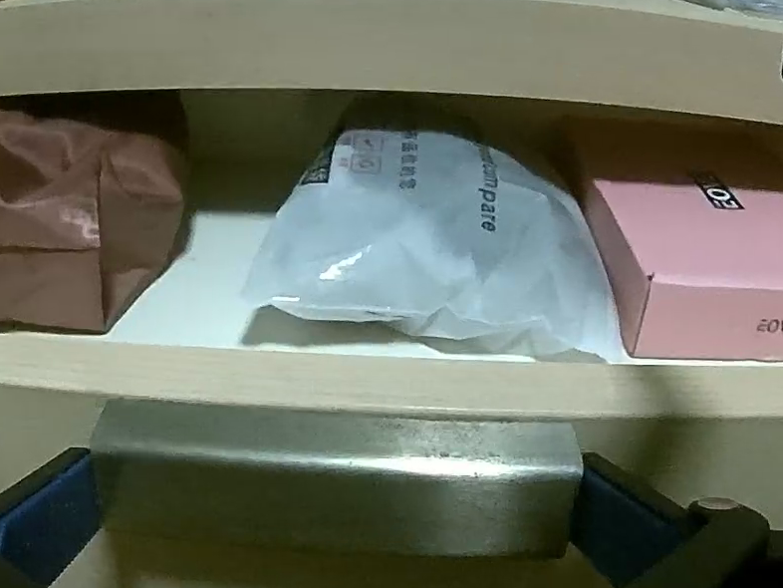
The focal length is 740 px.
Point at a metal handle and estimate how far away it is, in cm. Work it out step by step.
Pixel: (335, 490)
Opposite edges: (332, 552), (338, 410)
Span in pixels = √((338 − 332)² + (552 − 410)²) = 142 px
Real span ≈ 2.5 cm
Distance from the camera = focal length × real span / span in pixels = 740 × 2.5 / 142 = 13.0 cm
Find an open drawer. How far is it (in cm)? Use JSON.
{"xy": [325, 391], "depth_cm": 13.8}
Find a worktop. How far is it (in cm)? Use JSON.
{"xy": [225, 31], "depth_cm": 32.0}
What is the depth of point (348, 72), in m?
0.325
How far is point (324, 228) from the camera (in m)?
0.307
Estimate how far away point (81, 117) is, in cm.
36.1
